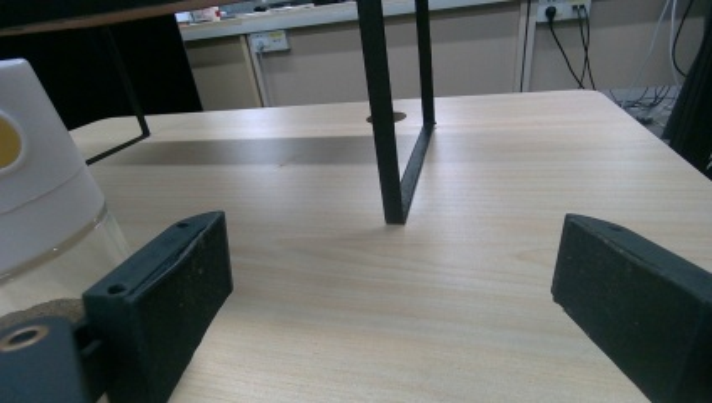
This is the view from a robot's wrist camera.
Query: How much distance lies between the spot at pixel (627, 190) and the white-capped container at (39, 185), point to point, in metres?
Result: around 0.362 m
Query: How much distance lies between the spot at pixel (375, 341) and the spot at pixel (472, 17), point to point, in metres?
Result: around 1.440 m
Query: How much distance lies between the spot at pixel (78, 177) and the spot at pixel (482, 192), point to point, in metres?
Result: around 0.270 m
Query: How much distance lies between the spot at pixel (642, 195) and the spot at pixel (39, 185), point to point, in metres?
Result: around 0.364 m
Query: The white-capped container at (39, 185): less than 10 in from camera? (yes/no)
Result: yes
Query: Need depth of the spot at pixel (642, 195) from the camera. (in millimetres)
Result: around 273 mm
